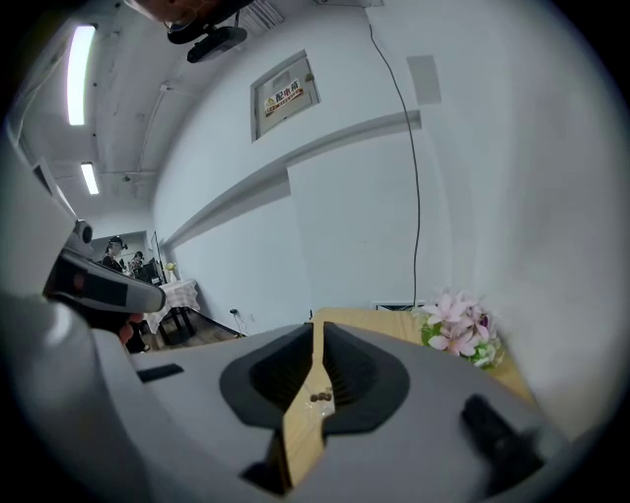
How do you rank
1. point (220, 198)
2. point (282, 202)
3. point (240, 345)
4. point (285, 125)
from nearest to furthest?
point (240, 345) < point (285, 125) < point (282, 202) < point (220, 198)

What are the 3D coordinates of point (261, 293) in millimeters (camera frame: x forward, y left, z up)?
(1212, 456, -364)

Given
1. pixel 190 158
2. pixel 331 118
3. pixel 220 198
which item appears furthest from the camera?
pixel 190 158

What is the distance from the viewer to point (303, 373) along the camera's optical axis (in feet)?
0.288

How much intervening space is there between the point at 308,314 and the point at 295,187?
830 millimetres

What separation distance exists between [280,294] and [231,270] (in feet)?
2.147

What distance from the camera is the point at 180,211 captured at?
150.7 centimetres

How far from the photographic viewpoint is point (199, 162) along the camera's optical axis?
111.2cm

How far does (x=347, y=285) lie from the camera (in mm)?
722

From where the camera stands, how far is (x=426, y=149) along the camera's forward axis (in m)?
0.441

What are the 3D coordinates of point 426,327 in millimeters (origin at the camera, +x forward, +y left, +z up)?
(251, -235, -162)

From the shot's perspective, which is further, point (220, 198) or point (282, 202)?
point (220, 198)

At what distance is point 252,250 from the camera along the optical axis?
1156mm

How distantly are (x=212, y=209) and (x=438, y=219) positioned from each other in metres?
1.708

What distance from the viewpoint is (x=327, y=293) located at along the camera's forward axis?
0.784 metres

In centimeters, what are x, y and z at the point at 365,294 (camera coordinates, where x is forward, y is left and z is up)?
(68.9, -24.5, -21.2)

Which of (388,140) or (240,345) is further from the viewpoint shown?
(388,140)

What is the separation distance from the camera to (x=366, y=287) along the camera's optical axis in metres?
0.679

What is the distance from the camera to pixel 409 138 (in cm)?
46.0

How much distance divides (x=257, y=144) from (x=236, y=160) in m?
0.225

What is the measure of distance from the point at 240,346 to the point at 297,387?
0.052m

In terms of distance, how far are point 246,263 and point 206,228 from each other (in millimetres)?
805
